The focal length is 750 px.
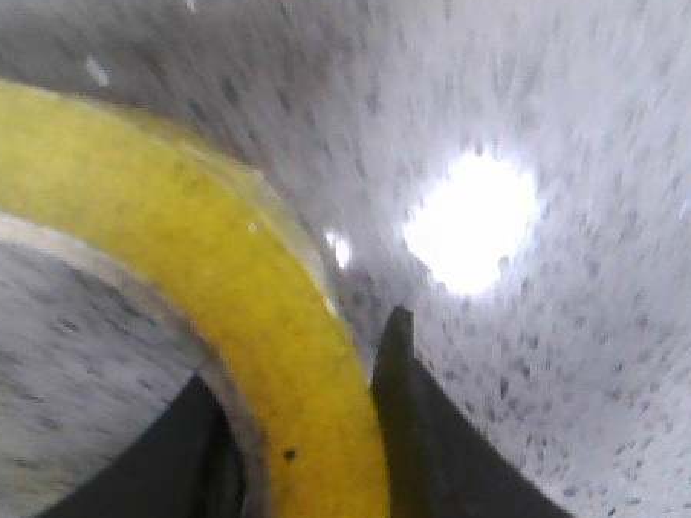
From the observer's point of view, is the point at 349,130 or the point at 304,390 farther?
the point at 349,130

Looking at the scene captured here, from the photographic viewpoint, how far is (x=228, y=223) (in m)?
0.091

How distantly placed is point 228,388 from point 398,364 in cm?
3.1

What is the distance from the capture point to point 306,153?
0.519ft

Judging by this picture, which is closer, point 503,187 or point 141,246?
point 141,246

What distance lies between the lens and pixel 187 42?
155 millimetres

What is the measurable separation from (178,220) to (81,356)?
0.288 feet

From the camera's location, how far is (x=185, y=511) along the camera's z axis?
72 millimetres

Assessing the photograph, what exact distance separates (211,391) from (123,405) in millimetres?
81

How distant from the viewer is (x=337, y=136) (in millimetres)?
158

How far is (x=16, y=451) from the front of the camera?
0.167 metres

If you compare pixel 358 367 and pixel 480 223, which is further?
pixel 480 223

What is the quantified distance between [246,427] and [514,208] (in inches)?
3.42

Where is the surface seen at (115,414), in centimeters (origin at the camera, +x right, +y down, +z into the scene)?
(-5.1, 3.4, 16.6)

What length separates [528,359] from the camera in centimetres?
16.4

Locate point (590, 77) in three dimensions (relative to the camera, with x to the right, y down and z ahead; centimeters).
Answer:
(5.0, -3.7, 15.5)

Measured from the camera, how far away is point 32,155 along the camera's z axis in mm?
85

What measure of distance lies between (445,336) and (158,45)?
8.7 centimetres

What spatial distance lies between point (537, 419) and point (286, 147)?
80 mm

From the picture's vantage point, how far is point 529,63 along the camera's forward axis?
6.11 inches

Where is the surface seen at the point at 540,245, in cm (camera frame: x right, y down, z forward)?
(4.1, -0.3, 16.0)
